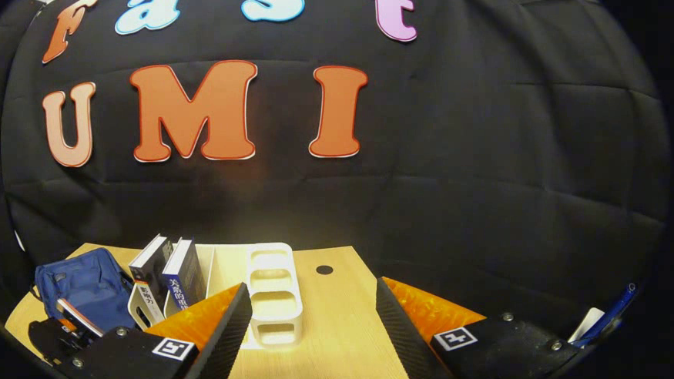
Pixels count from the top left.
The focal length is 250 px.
Is it point (185, 85) or the bookshelf at (273, 287) that's farther from the camera? point (185, 85)
how far away is point (356, 187) from the camera in this shot
[meters] 0.801
Point (424, 7) closer than point (145, 65)? Reply YES or NO. NO
how far is point (367, 202) from point (356, 187) in real life
[meters] 0.081
In terms of depth, which comes first from the camera: point (367, 202) or point (129, 172)? point (129, 172)
